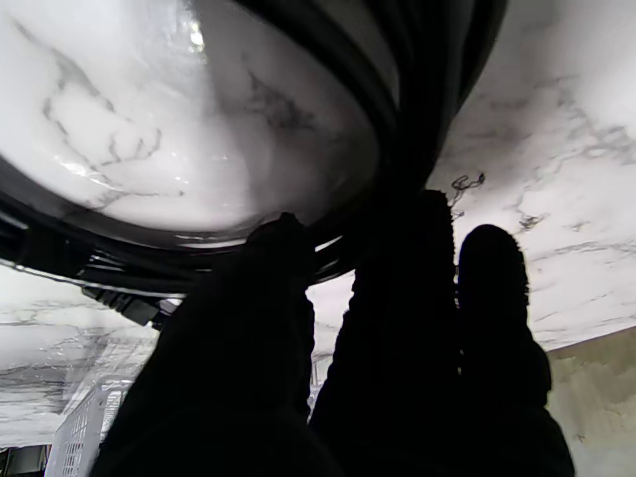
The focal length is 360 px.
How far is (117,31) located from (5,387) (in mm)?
357

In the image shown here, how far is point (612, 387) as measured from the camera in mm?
483

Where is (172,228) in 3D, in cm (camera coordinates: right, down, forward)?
(-4.8, -0.3, 12.3)

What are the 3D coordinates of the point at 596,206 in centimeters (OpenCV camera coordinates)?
(10.7, -1.2, 13.2)

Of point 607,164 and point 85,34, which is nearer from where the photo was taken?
point 85,34

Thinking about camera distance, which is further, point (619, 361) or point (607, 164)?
point (619, 361)

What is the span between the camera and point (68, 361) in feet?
0.825

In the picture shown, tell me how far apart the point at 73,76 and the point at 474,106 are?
3.46 inches

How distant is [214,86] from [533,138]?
84 millimetres

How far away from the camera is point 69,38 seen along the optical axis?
7.0 centimetres

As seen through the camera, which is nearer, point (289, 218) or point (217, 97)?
point (217, 97)

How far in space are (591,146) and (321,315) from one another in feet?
0.507

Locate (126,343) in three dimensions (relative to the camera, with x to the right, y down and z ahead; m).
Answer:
(-0.117, 0.065, 0.228)

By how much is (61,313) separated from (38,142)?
0.120 m

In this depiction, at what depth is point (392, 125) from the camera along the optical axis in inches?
3.57

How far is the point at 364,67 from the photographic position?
0.077m

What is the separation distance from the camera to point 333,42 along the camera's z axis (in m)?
0.073

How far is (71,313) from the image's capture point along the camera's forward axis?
181mm

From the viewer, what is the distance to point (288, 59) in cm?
7.6

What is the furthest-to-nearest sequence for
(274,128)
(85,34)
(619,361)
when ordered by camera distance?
1. (619,361)
2. (274,128)
3. (85,34)

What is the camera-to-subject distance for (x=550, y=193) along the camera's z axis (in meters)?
0.122

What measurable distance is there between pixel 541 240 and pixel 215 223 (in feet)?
0.446

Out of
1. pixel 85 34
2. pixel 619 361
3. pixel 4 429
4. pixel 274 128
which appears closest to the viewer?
pixel 85 34
